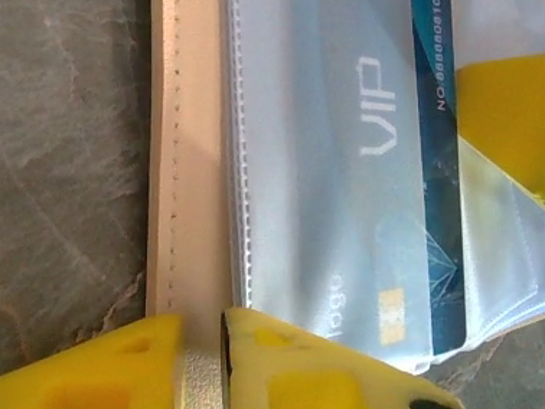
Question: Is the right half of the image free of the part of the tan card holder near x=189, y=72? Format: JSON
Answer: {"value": "yes"}

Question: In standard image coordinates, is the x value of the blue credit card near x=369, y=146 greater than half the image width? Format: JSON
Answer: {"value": "yes"}

